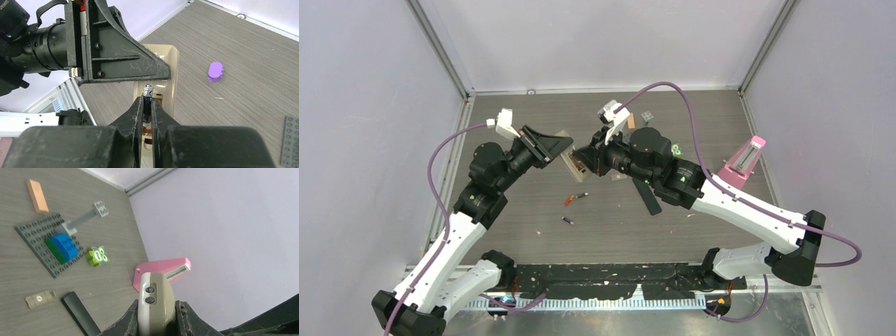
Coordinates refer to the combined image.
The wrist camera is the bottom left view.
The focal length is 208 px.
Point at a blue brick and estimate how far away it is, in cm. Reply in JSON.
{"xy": [63, 245], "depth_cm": 45.4}
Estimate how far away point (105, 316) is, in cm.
56.5
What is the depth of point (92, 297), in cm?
54.3
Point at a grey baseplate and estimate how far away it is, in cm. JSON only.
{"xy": [34, 240], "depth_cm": 43.6}
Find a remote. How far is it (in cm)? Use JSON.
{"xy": [155, 288], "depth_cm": 12.0}
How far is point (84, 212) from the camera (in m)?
0.621
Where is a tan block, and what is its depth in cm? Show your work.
Pixel: (37, 196)
Edge pixels: (31, 179), (42, 212)
Size in the image = sqrt((42 - 31)^2 + (212 - 179)^2) = 35 px
Physical size ≈ 8.0 cm
Depth = focal length * physical size / size in the image = 208 * 8.0 / 35 = 47.5 cm
